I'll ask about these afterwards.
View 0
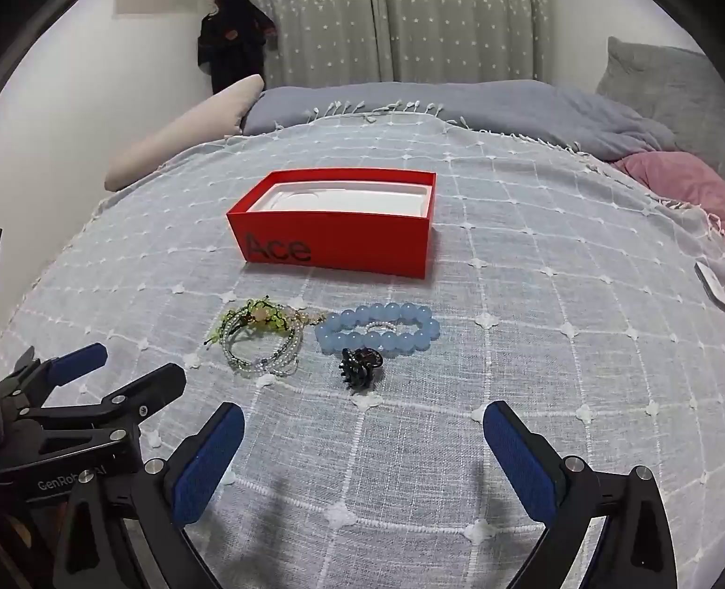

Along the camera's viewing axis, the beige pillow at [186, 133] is 70.3 centimetres out.
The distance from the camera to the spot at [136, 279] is 28.9 centimetres.
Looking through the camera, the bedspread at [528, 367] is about 16.3 centimetres away.
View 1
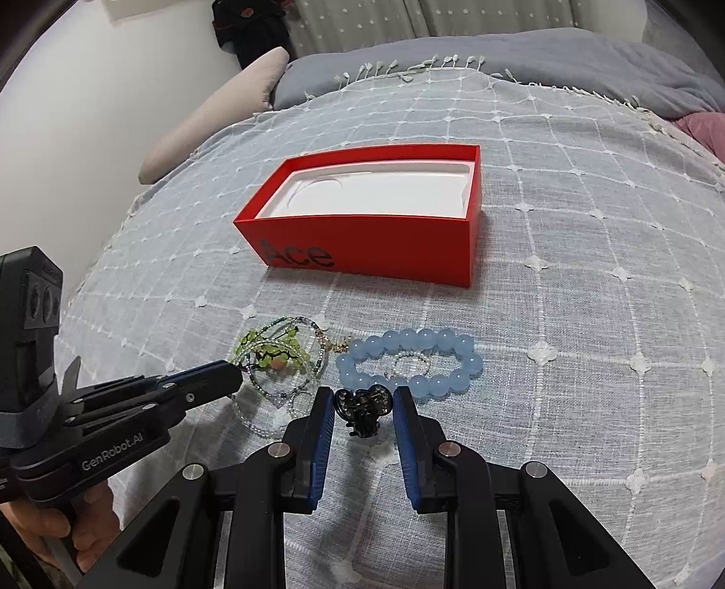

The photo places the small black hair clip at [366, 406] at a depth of 11.5 centimetres.
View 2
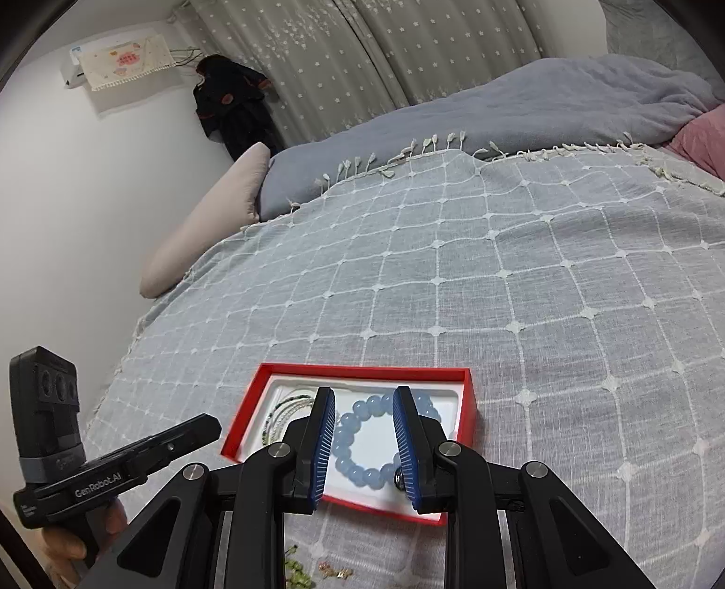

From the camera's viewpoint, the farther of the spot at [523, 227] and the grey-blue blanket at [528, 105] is the grey-blue blanket at [528, 105].
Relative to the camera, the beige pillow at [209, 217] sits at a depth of 80.2 centimetres.
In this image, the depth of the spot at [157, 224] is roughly 141.1 centimetres.
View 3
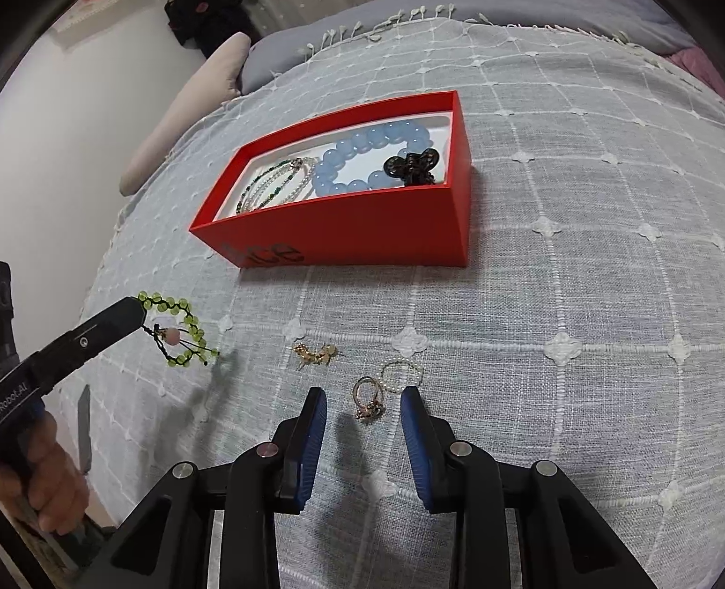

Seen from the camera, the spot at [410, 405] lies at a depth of 10.1 centimetres.
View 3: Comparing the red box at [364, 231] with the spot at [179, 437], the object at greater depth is the spot at [179, 437].
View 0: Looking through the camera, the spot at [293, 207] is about 26.5 centimetres away.
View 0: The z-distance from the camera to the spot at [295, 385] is 17.5 centimetres.
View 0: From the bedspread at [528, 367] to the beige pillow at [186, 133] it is 104.4 centimetres.
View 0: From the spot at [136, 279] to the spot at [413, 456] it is 37.1 centimetres.
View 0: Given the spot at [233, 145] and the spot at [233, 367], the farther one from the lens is the spot at [233, 145].
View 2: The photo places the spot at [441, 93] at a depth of 164.8 centimetres.
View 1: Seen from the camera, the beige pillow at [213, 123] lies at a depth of 69.8 centimetres.
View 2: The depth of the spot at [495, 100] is 70.5 centimetres.
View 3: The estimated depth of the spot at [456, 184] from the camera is 11.2 centimetres.
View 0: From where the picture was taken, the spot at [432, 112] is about 62.4 centimetres away.
